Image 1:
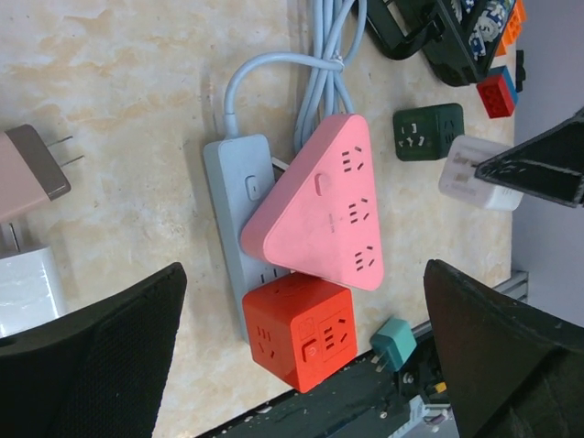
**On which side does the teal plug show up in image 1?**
Right.

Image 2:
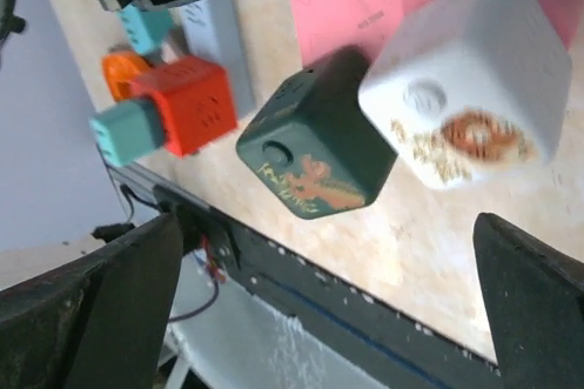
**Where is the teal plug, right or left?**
Left.

